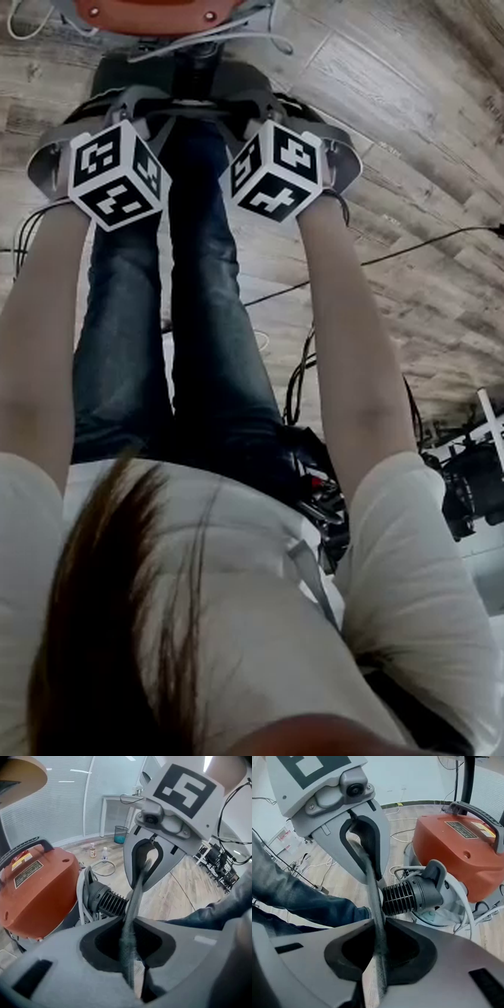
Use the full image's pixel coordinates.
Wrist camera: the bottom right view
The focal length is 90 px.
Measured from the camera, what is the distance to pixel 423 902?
120 millimetres

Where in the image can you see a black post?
[468, 780]

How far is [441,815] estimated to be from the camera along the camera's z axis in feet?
0.433

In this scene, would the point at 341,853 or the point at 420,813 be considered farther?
the point at 420,813

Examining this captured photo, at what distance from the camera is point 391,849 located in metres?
0.749

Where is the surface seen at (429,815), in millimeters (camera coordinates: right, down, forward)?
(107, -136, 137)

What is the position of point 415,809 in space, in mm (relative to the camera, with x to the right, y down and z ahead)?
(619, -1203, 1108)

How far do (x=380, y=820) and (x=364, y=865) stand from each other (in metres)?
0.067

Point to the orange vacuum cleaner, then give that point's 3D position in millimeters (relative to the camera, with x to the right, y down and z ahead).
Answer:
[463,851], at (113, -39, 84)

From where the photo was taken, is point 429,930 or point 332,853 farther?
point 332,853

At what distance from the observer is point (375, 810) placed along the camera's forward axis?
9.6 centimetres

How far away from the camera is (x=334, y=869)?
0.804 m

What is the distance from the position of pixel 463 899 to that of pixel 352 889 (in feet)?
2.078

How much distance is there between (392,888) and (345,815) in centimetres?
12.2

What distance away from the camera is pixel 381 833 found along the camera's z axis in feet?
0.365

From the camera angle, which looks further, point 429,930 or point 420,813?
point 420,813

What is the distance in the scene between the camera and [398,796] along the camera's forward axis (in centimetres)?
114.7

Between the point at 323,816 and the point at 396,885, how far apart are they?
0.140 m

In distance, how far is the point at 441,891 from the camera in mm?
112
